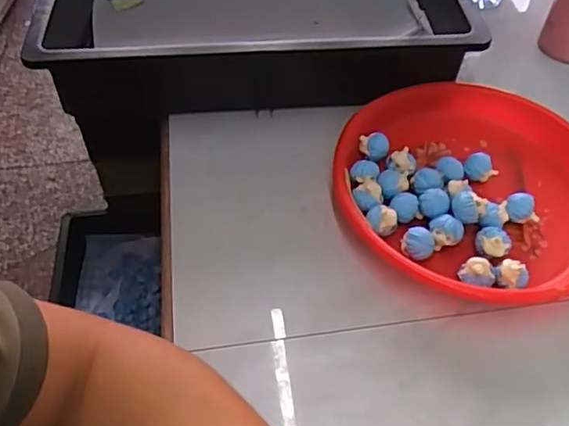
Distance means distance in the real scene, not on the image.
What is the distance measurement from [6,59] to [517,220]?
5.531ft

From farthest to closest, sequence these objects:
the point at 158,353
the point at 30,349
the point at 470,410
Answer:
1. the point at 470,410
2. the point at 158,353
3. the point at 30,349

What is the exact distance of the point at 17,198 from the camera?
143.8cm

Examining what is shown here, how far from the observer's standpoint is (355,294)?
19.12 inches

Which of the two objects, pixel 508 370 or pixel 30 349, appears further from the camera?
pixel 508 370

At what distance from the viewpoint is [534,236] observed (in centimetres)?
51.8

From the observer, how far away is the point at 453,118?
599 mm

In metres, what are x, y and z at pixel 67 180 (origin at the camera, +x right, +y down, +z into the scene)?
(-0.553, -0.086, 1.495)

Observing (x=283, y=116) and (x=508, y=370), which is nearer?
(x=508, y=370)

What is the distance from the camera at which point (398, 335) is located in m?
0.468

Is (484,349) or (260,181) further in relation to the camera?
(260,181)

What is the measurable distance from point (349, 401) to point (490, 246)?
0.175m

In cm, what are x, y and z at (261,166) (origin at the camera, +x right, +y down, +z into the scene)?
(-2.2, -4.7, 58.2)

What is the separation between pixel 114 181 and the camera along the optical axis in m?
1.293

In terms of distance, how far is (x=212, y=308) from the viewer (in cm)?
48.7

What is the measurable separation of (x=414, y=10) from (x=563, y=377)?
1.480ft

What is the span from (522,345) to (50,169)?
133.4 cm

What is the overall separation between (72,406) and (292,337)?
0.564 feet

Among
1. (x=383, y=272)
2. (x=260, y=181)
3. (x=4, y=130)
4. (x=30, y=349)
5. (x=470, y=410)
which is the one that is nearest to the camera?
(x=30, y=349)

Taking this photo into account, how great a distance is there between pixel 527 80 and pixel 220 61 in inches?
14.63

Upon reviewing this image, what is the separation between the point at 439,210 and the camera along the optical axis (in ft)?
1.676

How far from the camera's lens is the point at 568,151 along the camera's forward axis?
0.548m

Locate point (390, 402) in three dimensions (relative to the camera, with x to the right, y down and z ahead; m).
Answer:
(0.079, 0.139, 0.436)
